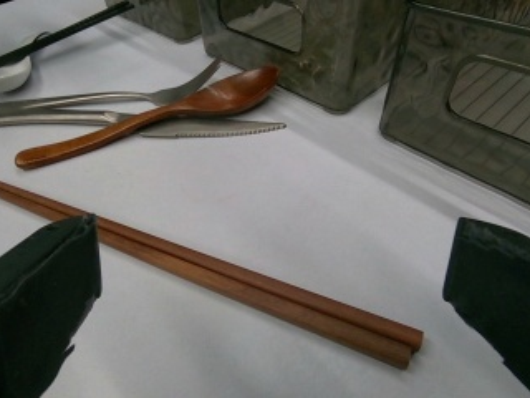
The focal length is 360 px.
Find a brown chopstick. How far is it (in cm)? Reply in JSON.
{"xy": [250, 287], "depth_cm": 15.5}
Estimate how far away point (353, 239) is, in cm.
17.1
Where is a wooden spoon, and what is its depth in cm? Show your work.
Pixel: (236, 93)
Edge pixels: (28, 168), (277, 79)
Size in the image = √((277 − 28)² + (168 − 79)²) = 264 px
True size ≈ 17.6 cm
Depth = focal length × true size / size in the image = 360 × 17.6 / 264 = 24.0 cm
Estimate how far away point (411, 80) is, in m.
0.186
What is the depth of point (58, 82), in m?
0.312
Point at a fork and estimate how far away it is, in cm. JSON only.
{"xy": [163, 97], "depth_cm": 27.1}
